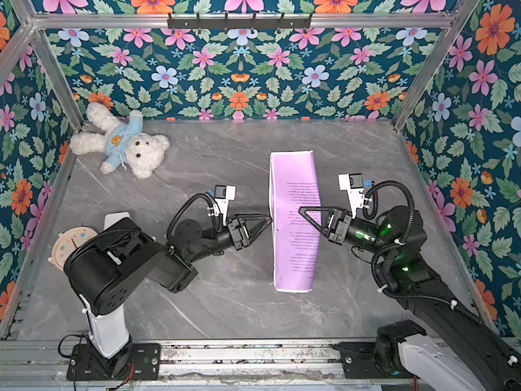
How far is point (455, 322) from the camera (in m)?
0.511
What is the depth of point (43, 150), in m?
1.062
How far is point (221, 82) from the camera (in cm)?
114.1
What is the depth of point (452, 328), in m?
0.510
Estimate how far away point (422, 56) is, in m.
1.055
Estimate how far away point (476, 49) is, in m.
0.900
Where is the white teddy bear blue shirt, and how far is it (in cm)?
(122, 142), 105.3 cm
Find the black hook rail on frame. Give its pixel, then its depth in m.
(254, 23), 0.926 m
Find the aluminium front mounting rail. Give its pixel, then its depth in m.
(8, 365), 0.763 m
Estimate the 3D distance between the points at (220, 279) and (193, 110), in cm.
60.4
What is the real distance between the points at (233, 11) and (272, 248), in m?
0.646
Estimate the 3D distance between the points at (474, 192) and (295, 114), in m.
0.585
